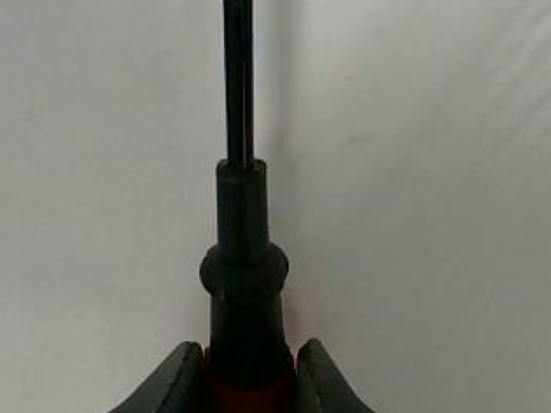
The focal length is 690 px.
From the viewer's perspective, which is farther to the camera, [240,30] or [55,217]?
[55,217]

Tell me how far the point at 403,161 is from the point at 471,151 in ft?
0.042

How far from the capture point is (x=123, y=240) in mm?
152

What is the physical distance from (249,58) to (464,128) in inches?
1.78

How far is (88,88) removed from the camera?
5.29 inches

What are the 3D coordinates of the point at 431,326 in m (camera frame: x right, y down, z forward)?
(0.035, 0.027, 0.155)

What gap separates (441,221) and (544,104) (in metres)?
0.030

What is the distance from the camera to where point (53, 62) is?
5.21 inches

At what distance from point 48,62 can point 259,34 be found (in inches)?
1.61

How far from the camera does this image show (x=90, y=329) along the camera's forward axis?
16.7 cm

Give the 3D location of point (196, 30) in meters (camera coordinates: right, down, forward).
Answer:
(-0.014, -0.031, 0.126)

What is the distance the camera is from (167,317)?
162mm

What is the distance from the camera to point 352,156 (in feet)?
0.445

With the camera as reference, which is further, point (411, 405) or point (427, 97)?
point (411, 405)

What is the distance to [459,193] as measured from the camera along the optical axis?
0.137m

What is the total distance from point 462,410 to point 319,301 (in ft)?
0.157

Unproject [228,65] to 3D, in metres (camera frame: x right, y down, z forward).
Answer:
(-0.007, -0.022, 0.110)

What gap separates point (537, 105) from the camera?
0.415 feet

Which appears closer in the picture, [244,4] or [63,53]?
[244,4]

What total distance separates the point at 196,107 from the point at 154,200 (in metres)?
0.023

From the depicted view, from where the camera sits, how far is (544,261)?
5.62 inches

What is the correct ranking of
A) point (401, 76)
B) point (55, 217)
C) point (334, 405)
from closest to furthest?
point (334, 405) → point (401, 76) → point (55, 217)

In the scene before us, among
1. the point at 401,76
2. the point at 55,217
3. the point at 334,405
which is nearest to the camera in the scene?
the point at 334,405
